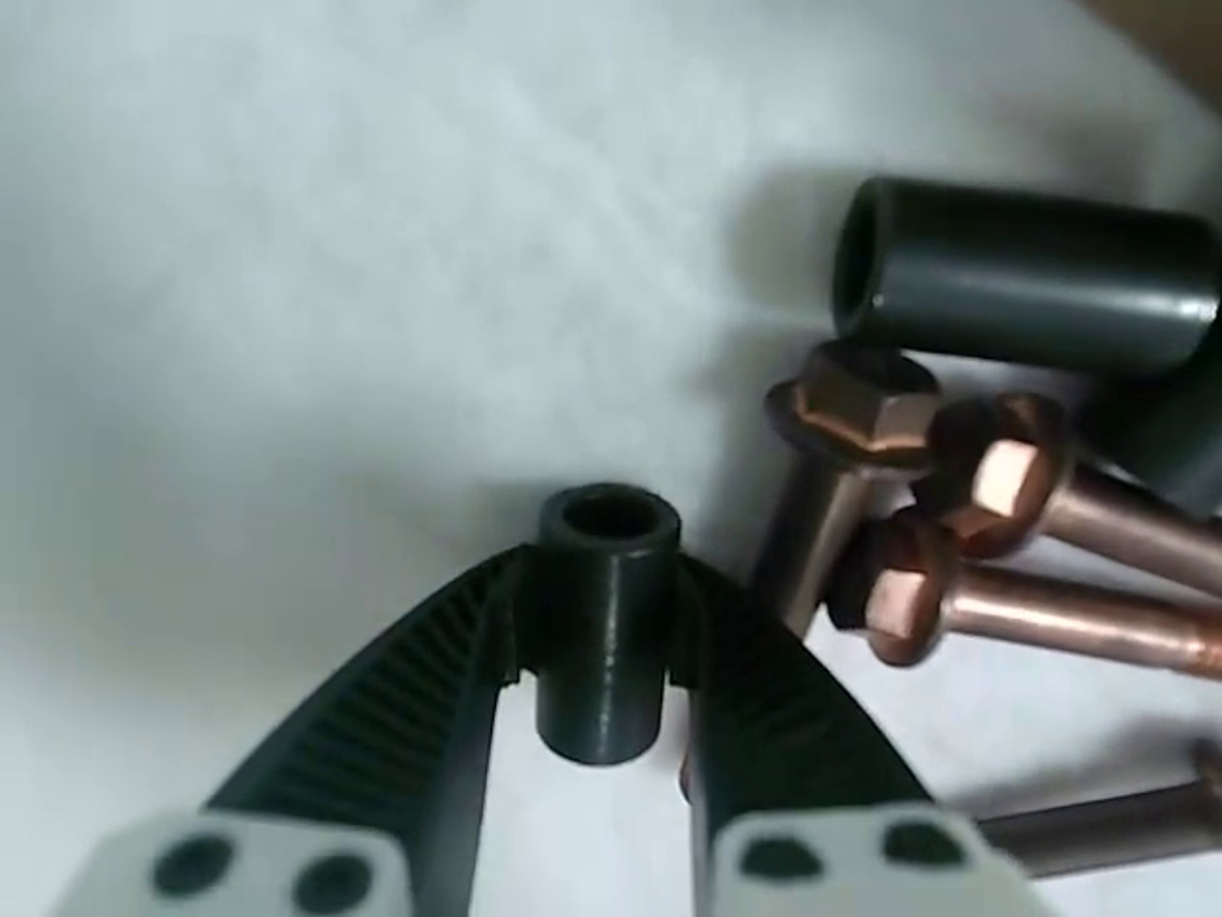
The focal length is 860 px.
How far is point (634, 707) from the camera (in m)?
0.126
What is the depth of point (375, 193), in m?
0.115
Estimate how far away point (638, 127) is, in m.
0.109
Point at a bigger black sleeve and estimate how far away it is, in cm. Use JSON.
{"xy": [1032, 277], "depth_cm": 9.8}
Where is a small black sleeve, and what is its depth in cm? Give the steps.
Position in the image: (608, 652)
Edge pixels: (581, 762), (607, 485)
Apparent size = √((607 − 581)² + (762 − 485)²) = 278 px
True size ≈ 4.2 cm
Distance from the camera = focal length × true size / apparent size = 860 × 4.2 / 278 = 13.0 cm
